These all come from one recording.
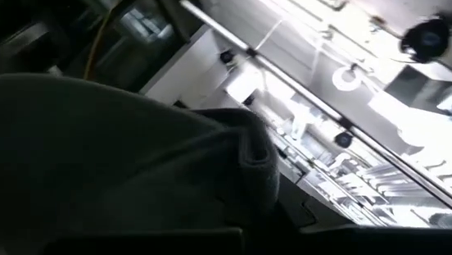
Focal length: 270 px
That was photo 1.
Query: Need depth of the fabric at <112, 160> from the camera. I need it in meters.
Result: 0.12 metres
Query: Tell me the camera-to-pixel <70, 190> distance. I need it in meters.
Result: 0.11 metres
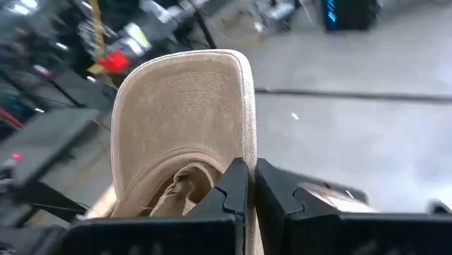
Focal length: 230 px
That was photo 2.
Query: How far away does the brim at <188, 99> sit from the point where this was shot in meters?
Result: 0.16 metres
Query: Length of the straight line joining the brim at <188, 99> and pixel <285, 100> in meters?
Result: 2.04 metres
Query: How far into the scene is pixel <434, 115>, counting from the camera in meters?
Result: 1.40 metres
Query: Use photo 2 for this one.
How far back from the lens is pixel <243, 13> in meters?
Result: 4.39 metres
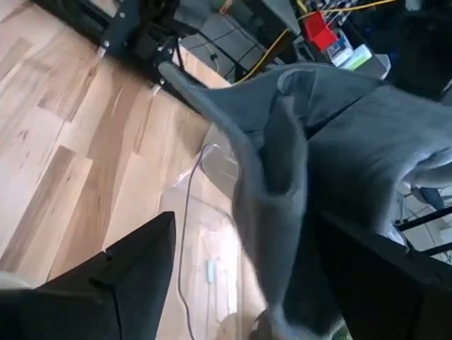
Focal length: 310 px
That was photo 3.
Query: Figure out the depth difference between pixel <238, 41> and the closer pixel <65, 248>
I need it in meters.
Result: 3.14 metres
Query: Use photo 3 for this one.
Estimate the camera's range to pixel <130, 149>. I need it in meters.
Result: 0.45 metres
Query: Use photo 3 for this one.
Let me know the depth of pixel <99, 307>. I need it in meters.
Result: 0.05 metres
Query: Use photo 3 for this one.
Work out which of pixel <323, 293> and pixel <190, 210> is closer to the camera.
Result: pixel <323, 293>
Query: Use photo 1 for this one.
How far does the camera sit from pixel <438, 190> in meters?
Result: 2.79 metres
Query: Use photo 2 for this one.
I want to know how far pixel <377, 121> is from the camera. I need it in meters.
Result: 1.55 metres
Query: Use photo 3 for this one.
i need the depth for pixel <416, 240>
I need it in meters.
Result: 3.72 metres
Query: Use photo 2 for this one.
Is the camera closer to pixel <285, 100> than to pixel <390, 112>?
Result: no
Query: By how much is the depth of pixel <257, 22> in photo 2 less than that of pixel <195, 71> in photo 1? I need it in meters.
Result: 0.88 metres
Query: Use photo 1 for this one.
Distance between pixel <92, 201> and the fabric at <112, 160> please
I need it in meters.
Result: 0.02 metres
